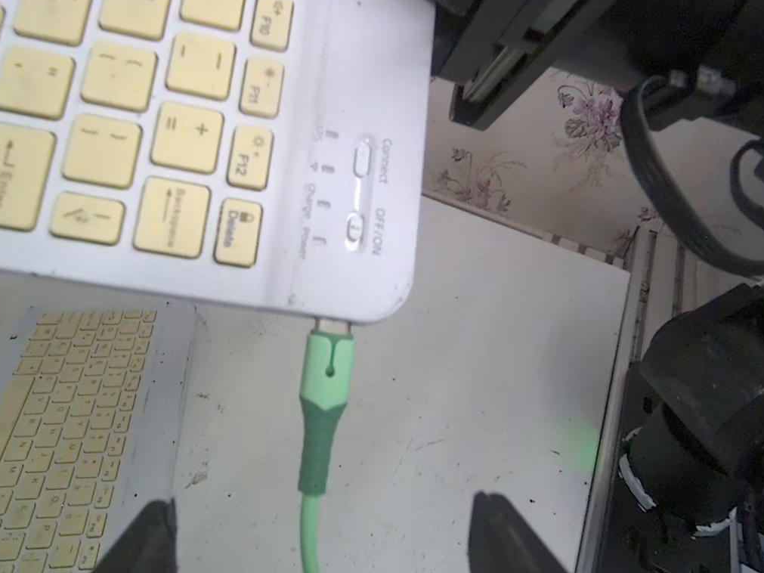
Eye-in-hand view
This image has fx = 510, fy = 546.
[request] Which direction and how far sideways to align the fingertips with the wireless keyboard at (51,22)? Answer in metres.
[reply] 0.061 m left
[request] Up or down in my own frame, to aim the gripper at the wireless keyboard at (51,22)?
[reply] up
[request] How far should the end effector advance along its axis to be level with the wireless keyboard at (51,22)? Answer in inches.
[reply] around 2.2 in
